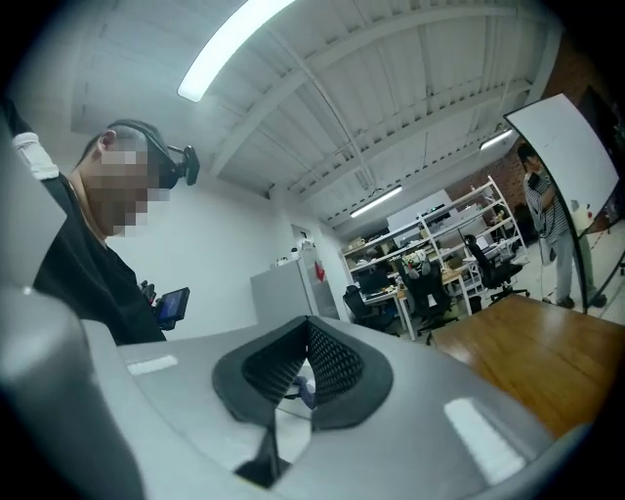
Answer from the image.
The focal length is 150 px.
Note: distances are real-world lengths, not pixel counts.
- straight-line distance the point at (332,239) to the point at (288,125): 2.55 meters
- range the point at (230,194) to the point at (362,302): 2.56 meters
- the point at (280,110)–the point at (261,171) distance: 0.83 meters
